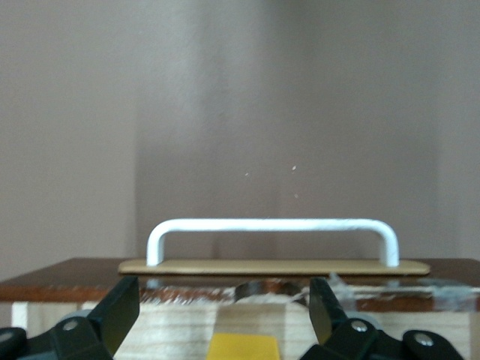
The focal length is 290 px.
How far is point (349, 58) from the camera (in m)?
0.333
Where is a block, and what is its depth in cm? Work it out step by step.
Location: (244, 347)
Edge pixels: (208, 346), (277, 346)
Apparent size = 277 - 208 = 69 px
Real size: about 5.3 cm
Distance = focal length * real size / apparent size = 290 * 5.3 / 69 = 22.3 cm
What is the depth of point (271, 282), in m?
0.169
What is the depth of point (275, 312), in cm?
22.5
